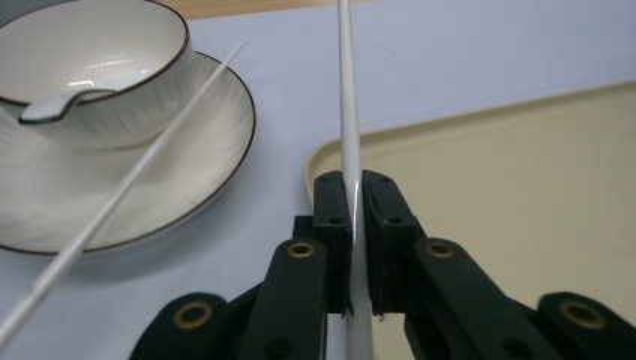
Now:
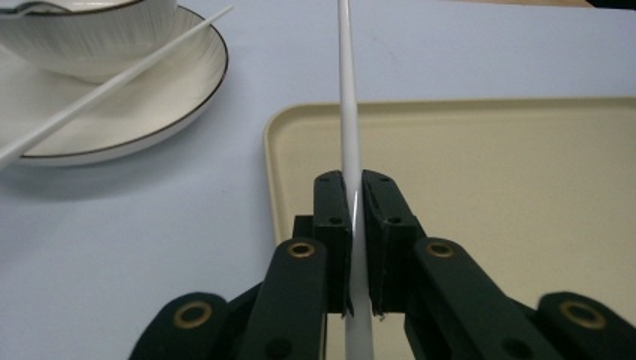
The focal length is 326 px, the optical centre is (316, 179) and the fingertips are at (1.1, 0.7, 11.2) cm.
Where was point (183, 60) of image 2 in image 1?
[205, 107]
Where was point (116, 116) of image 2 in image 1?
[155, 181]
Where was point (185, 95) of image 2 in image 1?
[216, 146]
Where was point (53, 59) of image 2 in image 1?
[87, 139]
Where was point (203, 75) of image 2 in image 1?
[229, 121]
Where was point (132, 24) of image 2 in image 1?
[161, 92]
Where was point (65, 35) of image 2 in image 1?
[99, 117]
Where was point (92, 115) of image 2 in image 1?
[131, 184]
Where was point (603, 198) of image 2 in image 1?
out of view
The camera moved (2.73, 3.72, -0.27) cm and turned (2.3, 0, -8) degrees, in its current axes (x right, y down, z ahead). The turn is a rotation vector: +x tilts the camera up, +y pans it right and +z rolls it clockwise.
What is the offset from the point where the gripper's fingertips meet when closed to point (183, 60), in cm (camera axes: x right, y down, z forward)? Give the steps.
Same point in image 1: (205, 107)
Lens distortion: small
Without the rotation = (205, 107) rotated by (-2.3, 0, 8) degrees = (216, 106)
Shift in y = 106 - 60 = 46 px
Pixels from centre = 106 - 179 = -73 px
Depth = (focal length * move down - pixels from centre * move ahead) / shift = (326 * 3.72 - (-73) * (-0.27)) / 46 = (1212.72 - 19.71) / 46 = 1193.01 / 46 = 25.9 cm
Right of the camera = (x - centre x) * depth / focal length = (183 - 316) * 25.9 / 326 = -10.6 cm
Down from the camera = (y - centre y) * depth / focal length = (60 - 179) * 25.9 / 326 = -9.5 cm
Offset = (right, down, depth) - fingertips = (-10.6, -9.5, 25.9) - (1.1, 0.7, 11.2) = (-11.7, -10.2, 14.7) cm
Between the fingers? no
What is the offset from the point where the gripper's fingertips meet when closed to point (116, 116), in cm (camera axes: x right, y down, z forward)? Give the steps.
Same point in image 1: (155, 181)
Lens distortion: small
Without the rotation = (155, 181) rotated by (-2.3, 0, 8) degrees = (155, 172)
Shift in y = 172 - 116 = 56 px
Pixels from centre = 172 - 179 = -7 px
Depth = (focal length * move down - pixels from centre * move ahead) / shift = (326 * 3.72 - (-7) * (-0.27)) / 56 = (1212.72 - 1.89) / 56 = 1210.83 / 56 = 21.6 cm
Right of the camera ≈ -13.4 cm
Down from the camera ≈ -4.2 cm
Offset = (right, down, depth) - fingertips = (-13.4, -4.2, 21.6) - (1.1, 0.7, 11.2) = (-14.5, -4.9, 10.4) cm
Between the fingers? no
